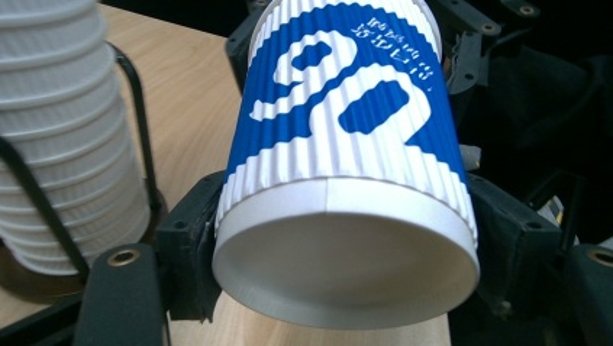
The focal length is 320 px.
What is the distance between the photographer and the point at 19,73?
0.114 meters

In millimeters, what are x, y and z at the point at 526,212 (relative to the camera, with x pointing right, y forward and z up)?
(50, 71, -9)

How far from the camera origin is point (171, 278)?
0.224ft

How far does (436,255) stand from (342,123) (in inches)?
1.25

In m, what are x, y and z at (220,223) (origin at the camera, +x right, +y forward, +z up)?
(-0.018, 0.066, -0.011)

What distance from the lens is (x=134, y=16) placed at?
0.515 metres

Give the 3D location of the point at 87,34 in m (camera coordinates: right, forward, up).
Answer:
(-0.091, 0.129, 0.058)

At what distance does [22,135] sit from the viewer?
125 mm

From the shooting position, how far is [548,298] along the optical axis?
6.6 cm

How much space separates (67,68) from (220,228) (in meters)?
0.113

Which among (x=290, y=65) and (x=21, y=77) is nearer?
(x=290, y=65)

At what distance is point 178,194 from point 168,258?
0.216 meters

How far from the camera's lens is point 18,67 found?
0.112 meters

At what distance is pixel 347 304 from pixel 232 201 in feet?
0.139

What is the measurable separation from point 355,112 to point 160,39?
0.508 meters

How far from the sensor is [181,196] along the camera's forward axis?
0.268m

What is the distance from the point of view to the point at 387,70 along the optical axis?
0.235ft

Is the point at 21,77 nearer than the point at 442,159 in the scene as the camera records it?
No

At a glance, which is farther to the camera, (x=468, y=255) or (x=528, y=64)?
(x=528, y=64)

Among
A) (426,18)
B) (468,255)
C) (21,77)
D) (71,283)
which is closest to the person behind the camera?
(468,255)

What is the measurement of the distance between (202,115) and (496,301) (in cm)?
34.3

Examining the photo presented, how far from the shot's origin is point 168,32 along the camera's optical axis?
0.499m

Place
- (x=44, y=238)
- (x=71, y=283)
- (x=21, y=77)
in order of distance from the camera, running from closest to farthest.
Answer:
1. (x=21, y=77)
2. (x=44, y=238)
3. (x=71, y=283)
